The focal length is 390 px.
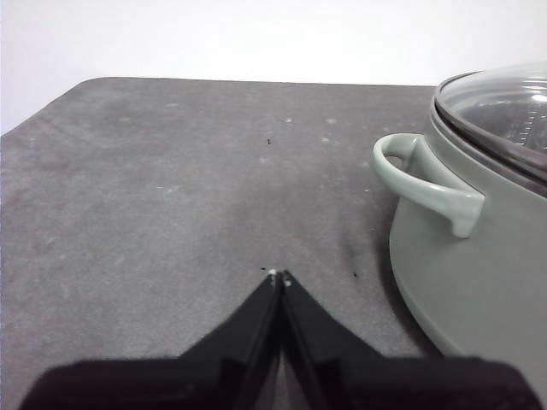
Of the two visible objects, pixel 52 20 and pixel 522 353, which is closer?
pixel 522 353

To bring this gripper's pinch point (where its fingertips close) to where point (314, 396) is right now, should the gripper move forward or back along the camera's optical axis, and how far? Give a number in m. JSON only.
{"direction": "back", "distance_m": 0.059}

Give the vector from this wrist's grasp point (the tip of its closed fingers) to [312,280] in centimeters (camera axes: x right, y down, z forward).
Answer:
(2.5, 3.0, 16.1)

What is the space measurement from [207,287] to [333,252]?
10.6 cm

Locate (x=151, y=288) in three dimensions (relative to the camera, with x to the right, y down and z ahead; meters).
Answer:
(-0.094, 0.061, 0.284)

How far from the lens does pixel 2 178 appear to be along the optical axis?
0.41m

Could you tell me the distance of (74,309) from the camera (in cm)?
26.7

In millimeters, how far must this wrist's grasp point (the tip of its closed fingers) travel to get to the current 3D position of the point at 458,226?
97

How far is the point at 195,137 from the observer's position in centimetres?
51.2

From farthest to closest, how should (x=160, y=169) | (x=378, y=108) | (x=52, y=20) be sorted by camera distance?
(x=52, y=20)
(x=378, y=108)
(x=160, y=169)

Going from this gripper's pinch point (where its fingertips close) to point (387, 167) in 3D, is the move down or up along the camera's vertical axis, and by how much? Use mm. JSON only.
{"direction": "up", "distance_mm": 46}

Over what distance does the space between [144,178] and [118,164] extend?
0.05m

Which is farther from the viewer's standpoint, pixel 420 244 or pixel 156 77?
pixel 156 77

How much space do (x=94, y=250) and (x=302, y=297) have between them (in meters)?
0.26

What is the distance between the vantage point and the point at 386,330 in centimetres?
25.6

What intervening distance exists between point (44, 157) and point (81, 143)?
0.159ft

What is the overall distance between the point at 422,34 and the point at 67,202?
25.63 inches

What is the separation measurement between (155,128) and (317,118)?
23.1cm

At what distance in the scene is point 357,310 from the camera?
27.0 cm

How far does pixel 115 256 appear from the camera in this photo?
313 mm

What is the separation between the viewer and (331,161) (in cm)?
45.7

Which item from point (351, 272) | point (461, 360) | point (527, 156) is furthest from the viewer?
point (351, 272)

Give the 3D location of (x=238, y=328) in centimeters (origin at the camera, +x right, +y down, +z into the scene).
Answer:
(-1.0, 2.9, 9.0)

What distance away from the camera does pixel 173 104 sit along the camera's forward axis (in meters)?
0.61

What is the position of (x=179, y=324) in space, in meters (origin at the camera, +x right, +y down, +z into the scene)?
(-0.066, 0.079, 0.258)

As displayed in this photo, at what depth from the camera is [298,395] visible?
92mm

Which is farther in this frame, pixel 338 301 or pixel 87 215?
pixel 87 215
